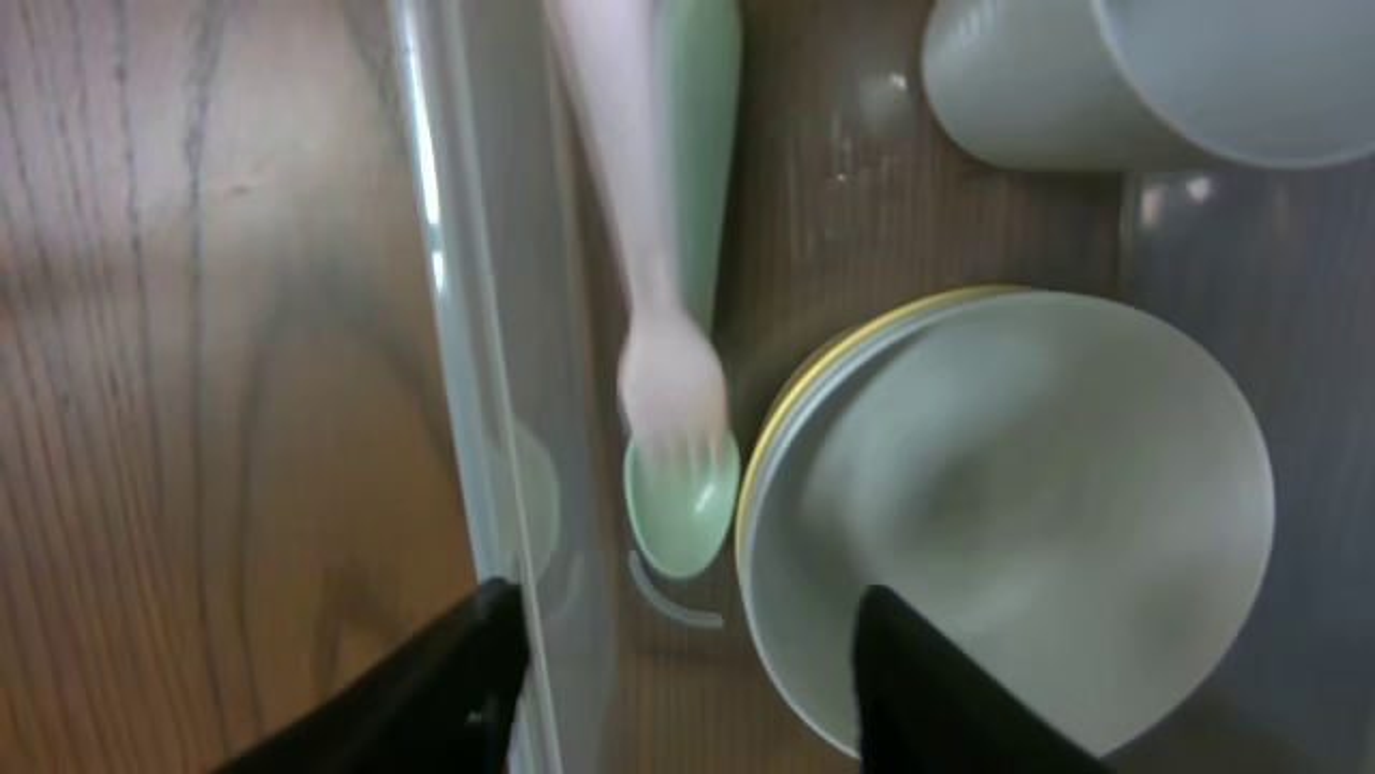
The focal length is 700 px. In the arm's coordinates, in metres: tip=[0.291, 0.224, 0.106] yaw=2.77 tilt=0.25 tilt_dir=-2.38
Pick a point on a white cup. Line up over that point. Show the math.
White cup: at (1077, 84)
Spot straight below the gripper: (640, 419)
Gap right in the image ≈ 0.073 m
Gap up in the image ≈ 0.080 m
Image right, in the arm's axes = (cos(yaw), sin(yaw)) = (cos(2.77), sin(2.77)) = (-0.932, 0.363)
Image up, in the arm's axes = (-sin(yaw), cos(yaw)) = (-0.363, -0.932)
Move = gap right * image right + gap up * image up = 0.073 * (-0.932, 0.363) + 0.080 * (-0.363, -0.932) = (-0.097, -0.048) m
New position = tip + move = (0.291, 0.224) + (-0.097, -0.048) = (0.194, 0.176) m
Length of the move = sqrt((-0.097)^2 + (-0.048)^2) = 0.108 m
Lined up to begin with (within 0.02 m)? 0.108 >= 0.02, so no
